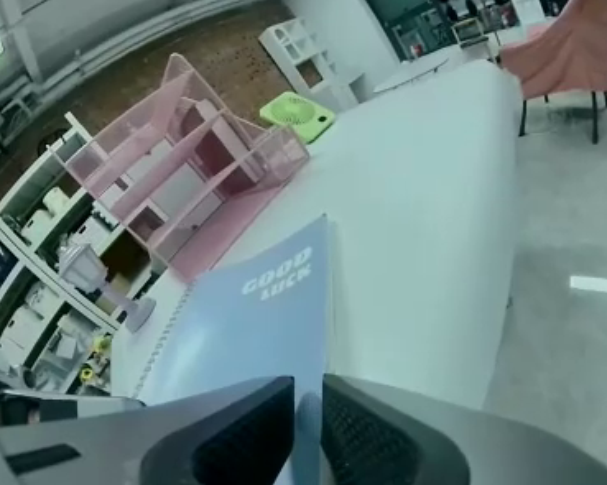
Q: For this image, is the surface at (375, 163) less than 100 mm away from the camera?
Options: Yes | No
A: No
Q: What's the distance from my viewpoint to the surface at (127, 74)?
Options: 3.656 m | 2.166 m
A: 2.166 m
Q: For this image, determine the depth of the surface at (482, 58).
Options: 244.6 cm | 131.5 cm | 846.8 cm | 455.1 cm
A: 244.6 cm
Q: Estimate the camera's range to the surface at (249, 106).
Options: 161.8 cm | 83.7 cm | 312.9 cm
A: 312.9 cm
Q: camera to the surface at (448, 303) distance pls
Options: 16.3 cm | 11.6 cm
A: 11.6 cm
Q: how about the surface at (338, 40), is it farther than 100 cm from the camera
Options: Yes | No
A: Yes
